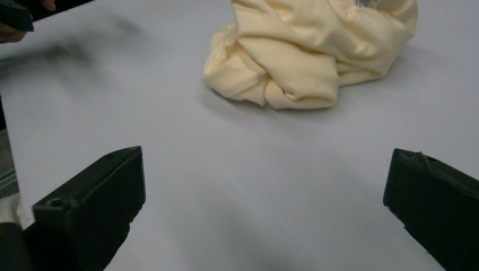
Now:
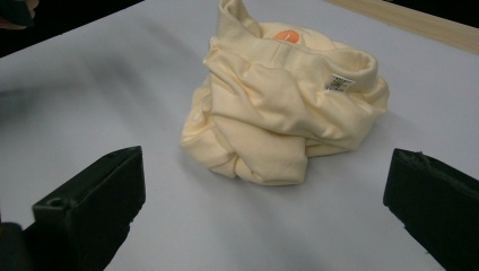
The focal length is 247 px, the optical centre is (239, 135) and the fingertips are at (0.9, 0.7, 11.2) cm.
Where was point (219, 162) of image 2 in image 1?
[248, 85]
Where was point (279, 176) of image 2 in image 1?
[314, 92]
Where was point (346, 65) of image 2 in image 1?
out of view
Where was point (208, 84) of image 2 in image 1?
[230, 20]
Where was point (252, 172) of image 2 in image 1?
[284, 92]
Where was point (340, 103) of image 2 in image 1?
[371, 17]
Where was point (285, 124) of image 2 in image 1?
[317, 37]
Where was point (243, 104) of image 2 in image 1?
[273, 21]
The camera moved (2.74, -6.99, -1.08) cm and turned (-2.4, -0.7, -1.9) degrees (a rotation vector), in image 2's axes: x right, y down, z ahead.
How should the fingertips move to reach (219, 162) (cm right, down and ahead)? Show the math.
In image 1: (248, 85)
Lens distortion: small
With the camera's turn undone = (248, 85) rotated by (2.4, 0.7, 1.9) degrees = (253, 74)
Disparity in y = 74 − 162 = -88 px
Pixels from centre = 74 − 135 = -61 px
Depth = (focal length × move down − pixels from centre × move ahead) ÷ disparity = (247 × (-6.99) − (-61) × (-1.08)) ÷ (-88) = (-1726.53 − 65.88) ÷ (-88) = -1792.41 ÷ (-88) = 20.4 cm
Right of the camera = (x − centre x) × depth ÷ focal length = (219 − 239) × 20.4 ÷ 247 = -1.7 cm
Down from the camera = (y − centre y) × depth ÷ focal length = (162 − 135) × 20.4 ÷ 247 = 2.2 cm
Offset = (right, down, depth) − fingertips = (-1.7, 2.2, 20.4) − (0.9, 0.7, 11.2) = (-2.6, 1.5, 9.2) cm
If I closed now, would that point be between the fingertips? no
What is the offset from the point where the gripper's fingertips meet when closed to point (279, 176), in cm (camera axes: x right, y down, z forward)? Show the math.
In image 1: (314, 92)
Lens distortion: small
With the camera's turn undone = (314, 92) rotated by (2.4, 0.7, 1.9) degrees = (320, 84)
Disparity in y = 84 − 176 = -92 px
Pixels from centre = 84 − 135 = -51 px
Depth = (focal length × move down − pixels from centre × move ahead) ÷ disparity = (247 × (-6.99) − (-51) × (-1.08)) ÷ (-92) = (-1726.53 − 55.08) ÷ (-92) = -1781.61 ÷ (-92) = 19.4 cm
Right of the camera = (x − centre x) × depth ÷ focal length = (279 − 239) × 19.4 ÷ 247 = 3.1 cm
Down from the camera = (y − centre y) × depth ÷ focal length = (176 − 135) × 19.4 ÷ 247 = 3.2 cm
Offset = (right, down, depth) − fingertips = (3.1, 3.2, 19.4) − (0.9, 0.7, 11.2) = (2.2, 2.5, 8.2) cm
If I closed now, would that point be between the fingertips? no
